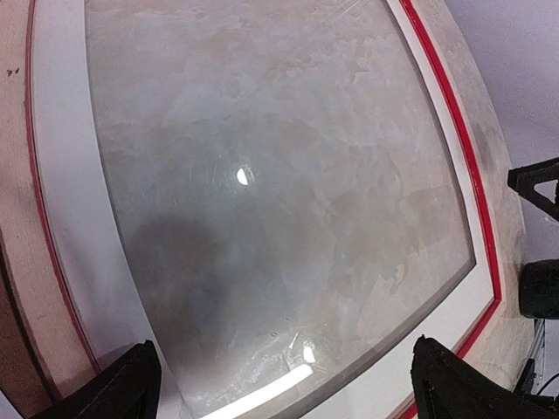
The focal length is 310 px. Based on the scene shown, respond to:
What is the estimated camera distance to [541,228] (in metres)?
0.391

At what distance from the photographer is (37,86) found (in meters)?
0.093

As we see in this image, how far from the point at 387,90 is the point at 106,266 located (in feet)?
0.711

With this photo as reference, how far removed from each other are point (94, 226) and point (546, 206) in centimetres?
31.0

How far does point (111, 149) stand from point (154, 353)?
0.081 metres

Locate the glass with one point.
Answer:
[263, 175]

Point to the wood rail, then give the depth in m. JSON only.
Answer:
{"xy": [12, 175], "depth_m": 0.085}

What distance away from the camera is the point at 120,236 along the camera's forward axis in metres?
0.109

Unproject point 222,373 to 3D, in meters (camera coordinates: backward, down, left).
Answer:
(-0.122, 0.072, 0.026)

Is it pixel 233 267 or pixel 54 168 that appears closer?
pixel 54 168

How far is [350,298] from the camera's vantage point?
16.5 cm

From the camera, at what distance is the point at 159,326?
112 mm

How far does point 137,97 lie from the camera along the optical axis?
0.120m

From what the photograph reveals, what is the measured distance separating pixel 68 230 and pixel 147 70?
0.261 feet

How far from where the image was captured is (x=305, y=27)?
0.180 m

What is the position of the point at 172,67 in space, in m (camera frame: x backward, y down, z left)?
(-0.130, -0.068, 0.051)

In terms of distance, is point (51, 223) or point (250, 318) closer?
point (51, 223)

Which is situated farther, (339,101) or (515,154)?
(515,154)

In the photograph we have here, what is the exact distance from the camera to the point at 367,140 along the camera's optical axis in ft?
0.626
